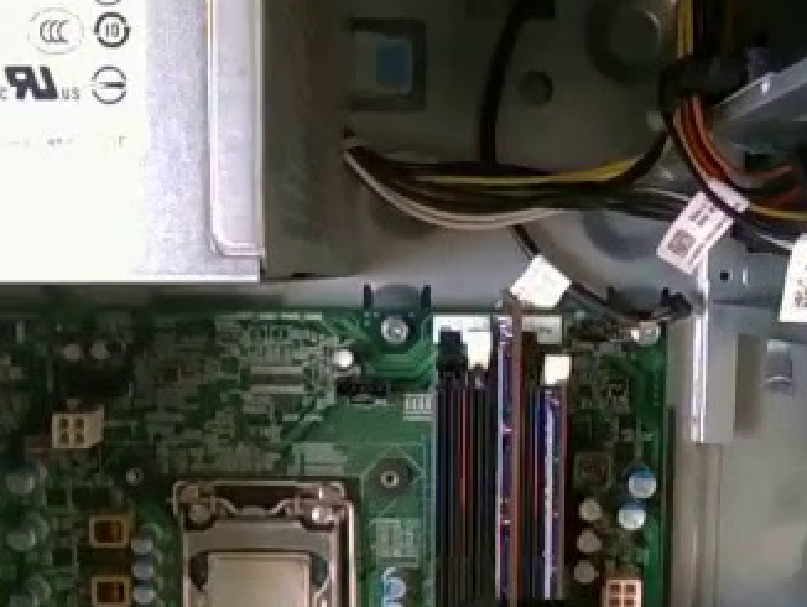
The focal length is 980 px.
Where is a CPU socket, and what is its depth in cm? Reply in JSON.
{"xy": [268, 543], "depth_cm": 28.4}
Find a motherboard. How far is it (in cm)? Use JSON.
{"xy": [134, 521], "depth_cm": 28.7}
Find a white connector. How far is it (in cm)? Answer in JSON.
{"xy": [75, 432], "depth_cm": 27.6}
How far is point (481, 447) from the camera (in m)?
0.279
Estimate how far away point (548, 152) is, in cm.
28.6
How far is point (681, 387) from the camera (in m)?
0.294
